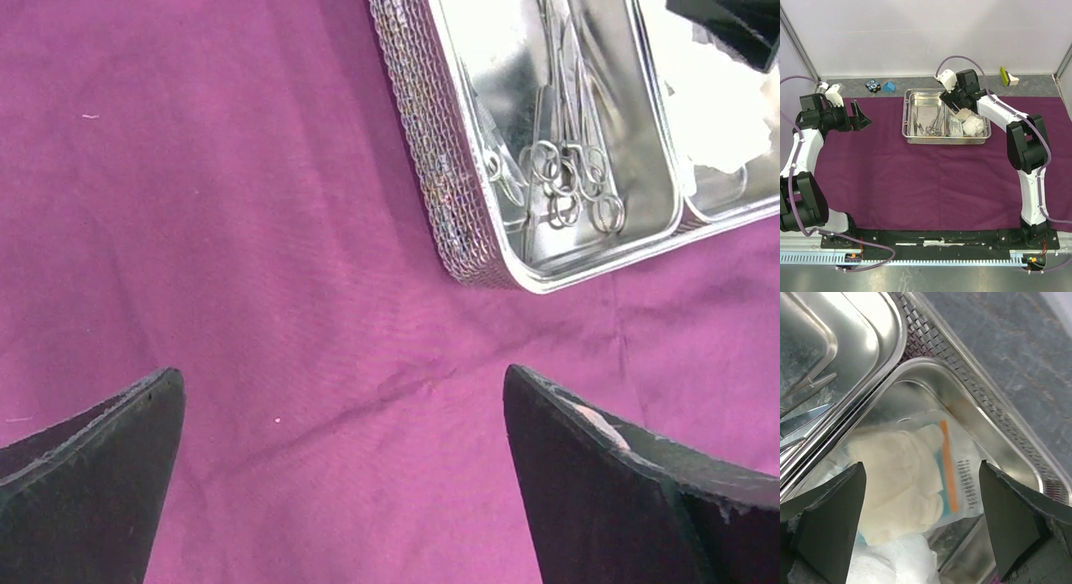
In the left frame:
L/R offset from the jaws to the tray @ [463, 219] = right: 7 cm
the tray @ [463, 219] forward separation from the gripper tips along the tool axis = 15 cm
